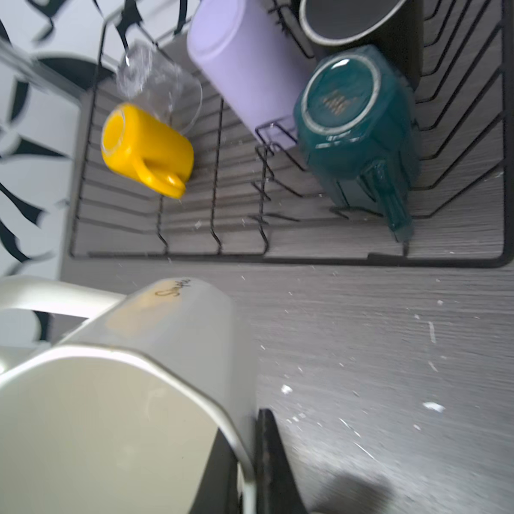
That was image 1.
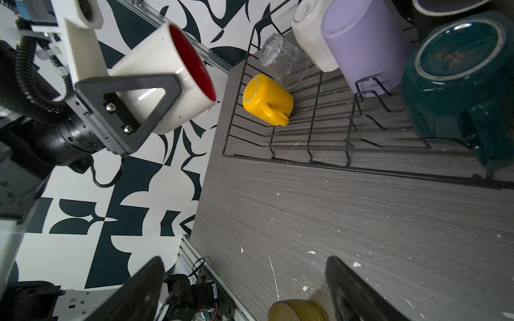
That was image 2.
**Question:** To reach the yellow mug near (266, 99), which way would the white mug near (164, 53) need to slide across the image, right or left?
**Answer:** right

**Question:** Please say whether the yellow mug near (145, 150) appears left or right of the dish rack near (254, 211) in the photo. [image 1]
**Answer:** left

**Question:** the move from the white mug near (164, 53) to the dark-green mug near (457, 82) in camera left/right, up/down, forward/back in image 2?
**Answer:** right: 0.236 m, down: 0.032 m, back: 0.022 m

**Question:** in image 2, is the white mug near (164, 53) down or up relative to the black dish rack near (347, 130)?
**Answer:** up

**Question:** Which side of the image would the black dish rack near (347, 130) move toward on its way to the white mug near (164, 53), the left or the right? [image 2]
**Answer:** left

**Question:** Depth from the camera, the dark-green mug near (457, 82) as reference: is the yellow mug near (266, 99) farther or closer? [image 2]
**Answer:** farther

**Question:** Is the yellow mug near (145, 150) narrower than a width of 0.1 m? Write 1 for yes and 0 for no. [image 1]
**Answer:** 1

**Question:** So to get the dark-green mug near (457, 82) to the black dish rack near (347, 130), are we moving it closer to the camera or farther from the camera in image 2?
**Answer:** farther

